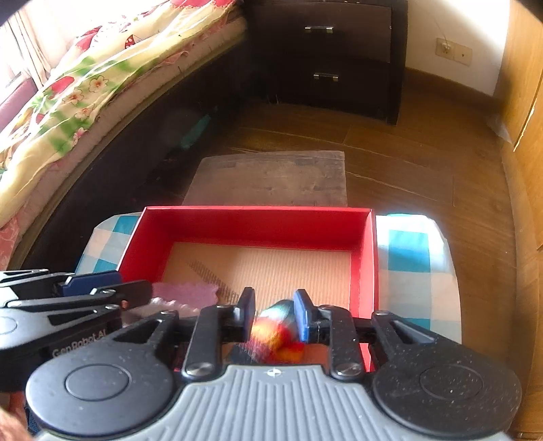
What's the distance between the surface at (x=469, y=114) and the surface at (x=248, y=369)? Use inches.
approximately 50.9 in
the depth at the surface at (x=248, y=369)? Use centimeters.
approximately 5.7 cm
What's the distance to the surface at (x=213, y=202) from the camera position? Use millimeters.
approximately 398 mm
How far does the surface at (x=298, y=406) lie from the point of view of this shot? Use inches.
approximately 1.8 in
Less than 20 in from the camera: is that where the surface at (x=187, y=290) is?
yes
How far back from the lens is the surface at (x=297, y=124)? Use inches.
approximately 34.3 in
